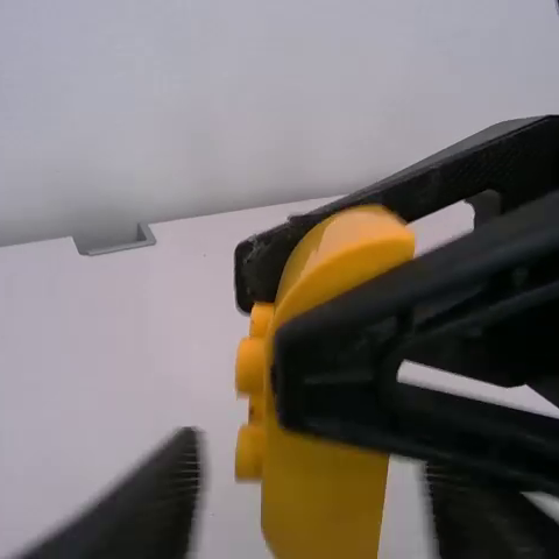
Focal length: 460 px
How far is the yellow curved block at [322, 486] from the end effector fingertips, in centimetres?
roughly 2.4 centimetres
